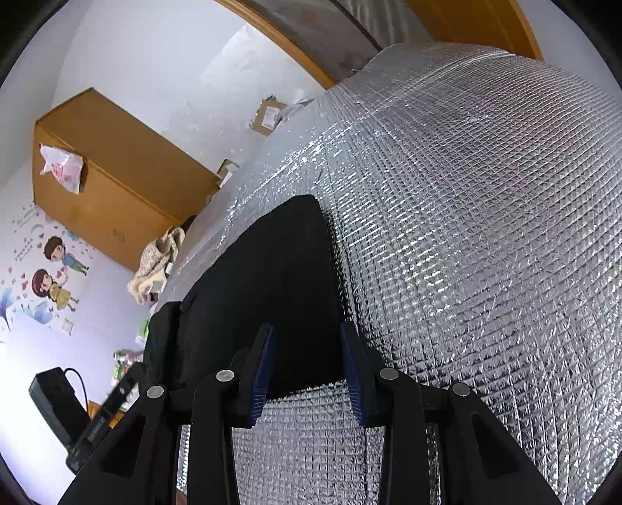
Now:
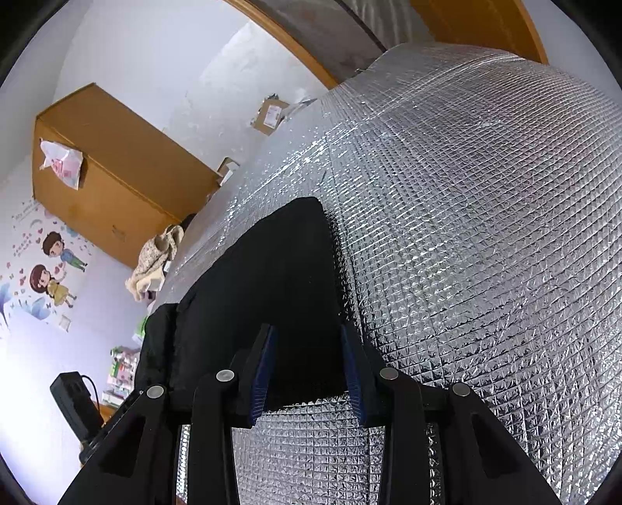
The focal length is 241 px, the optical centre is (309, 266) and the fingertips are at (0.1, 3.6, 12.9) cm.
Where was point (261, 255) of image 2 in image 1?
[261, 250]
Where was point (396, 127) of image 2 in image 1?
[388, 126]
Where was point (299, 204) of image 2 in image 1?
[297, 202]
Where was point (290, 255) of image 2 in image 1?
[288, 249]
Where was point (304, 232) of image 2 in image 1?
[302, 227]
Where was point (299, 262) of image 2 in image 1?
[297, 255]
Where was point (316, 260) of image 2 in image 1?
[313, 256]
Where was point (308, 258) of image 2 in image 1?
[305, 251]
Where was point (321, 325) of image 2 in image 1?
[319, 320]
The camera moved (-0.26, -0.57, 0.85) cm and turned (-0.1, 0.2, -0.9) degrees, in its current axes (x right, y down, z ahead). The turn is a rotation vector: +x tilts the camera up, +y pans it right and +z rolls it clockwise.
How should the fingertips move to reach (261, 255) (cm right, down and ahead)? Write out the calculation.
In image 1: (261, 250)
Lens distortion: small
Without the rotation = (261, 250) rotated by (0.1, -0.2, 0.9) degrees = (260, 249)
Parallax in y = 249 - 255 = -6 px, too small to triangulate
Depth ~ 19.4 cm
Right of the camera = (x - centre x) * depth / focal length = (261 - 309) * 19.4 / 241 = -3.9 cm
Down from the camera = (y - centre y) * depth / focal length = (255 - 266) * 19.4 / 241 = -0.9 cm
Offset = (right, down, depth) - fingertips = (-3.9, -0.9, 19.4) - (0.1, 3.6, 12.9) = (-4.0, -4.5, 6.5) cm
Between the fingers? no
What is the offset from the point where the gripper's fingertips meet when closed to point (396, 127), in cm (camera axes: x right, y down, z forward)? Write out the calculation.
In image 1: (388, 126)
Lens distortion: too large to triangulate
Depth ~ 19.4 cm
Right of the camera ~ 8.4 cm
Down from the camera ~ -13.5 cm
Offset = (right, down, depth) - fingertips = (8.4, -13.5, 19.4) - (0.1, 3.6, 12.9) = (8.3, -17.1, 6.5) cm
Between the fingers? no
